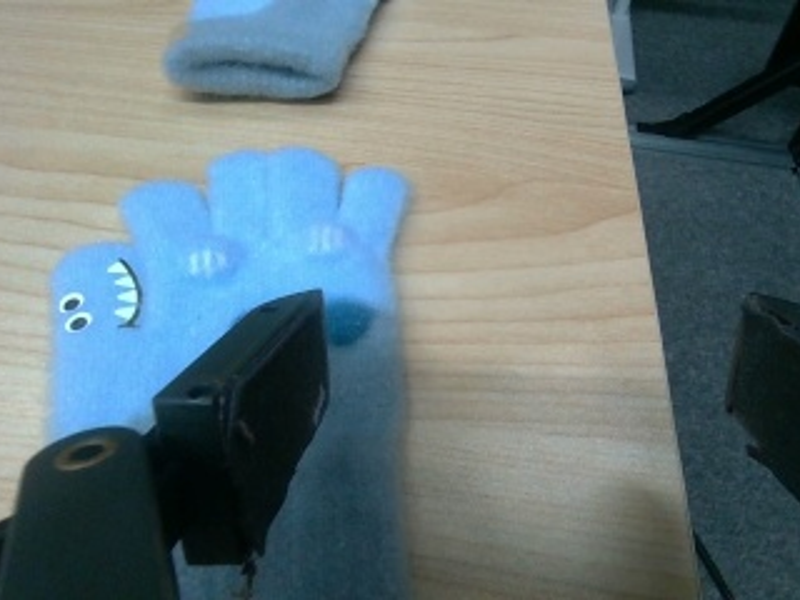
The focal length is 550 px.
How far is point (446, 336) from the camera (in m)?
0.136
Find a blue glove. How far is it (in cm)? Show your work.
Pixel: (266, 48)
Opposite edges: (168, 50), (351, 50)
Apparent size = 351 - 168 = 183 px
Real size ≈ 5.9 cm
Distance from the camera = focal length · real size / apparent size = 550 · 5.9 / 183 = 17.7 cm
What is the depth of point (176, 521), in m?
0.063
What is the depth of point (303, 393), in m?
0.085
